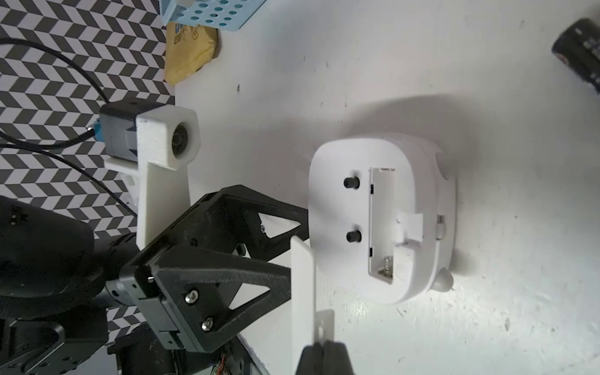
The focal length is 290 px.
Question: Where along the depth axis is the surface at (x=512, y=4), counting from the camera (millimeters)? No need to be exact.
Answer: 129mm

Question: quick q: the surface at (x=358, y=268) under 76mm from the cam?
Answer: No

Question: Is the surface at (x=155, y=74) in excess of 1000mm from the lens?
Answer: No

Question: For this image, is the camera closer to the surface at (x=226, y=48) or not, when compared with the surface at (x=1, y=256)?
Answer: No

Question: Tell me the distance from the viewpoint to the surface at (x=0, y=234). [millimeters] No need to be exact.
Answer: 158mm

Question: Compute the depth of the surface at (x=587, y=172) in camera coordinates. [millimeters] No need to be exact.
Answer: 117mm

